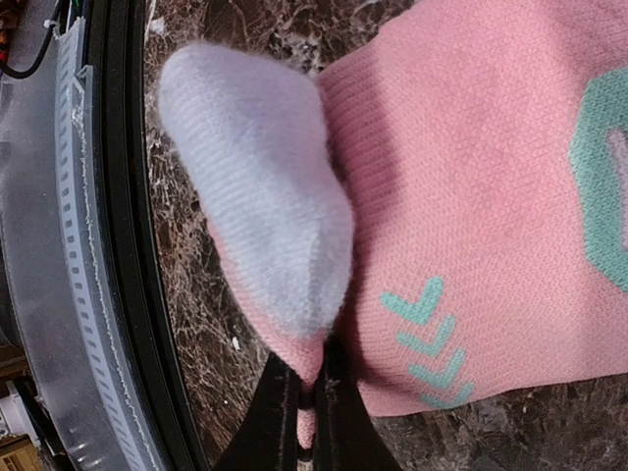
Q: The spot at pixel (x=66, y=80) is less than 3 inches from camera, true? Write 1 for yes and 0 for no.
A: 0
Q: How far away from the viewer does the spot at pixel (x=93, y=144) sit in inches? Digits only.
A: 6.4
Q: Range to the spot at pixel (x=448, y=428) in inches? Digits only.
A: 3.2
Q: i need the depth for the spot at pixel (x=477, y=427)
I need it in inches. Digits only.
A: 3.1
Q: What distance separates the spot at pixel (x=219, y=347) from the camera in inches? Digits only.
A: 5.0
Q: Next, the distance between the spot at pixel (x=477, y=427) and the spot at pixel (x=523, y=115). I need it in inches. Digits only.
A: 3.3
Q: Range to the spot at pixel (x=427, y=23) in inches? Digits only.
A: 2.2
Q: How far does the camera sit from the spot at pixel (x=523, y=115) in inches? Digits only.
A: 2.0
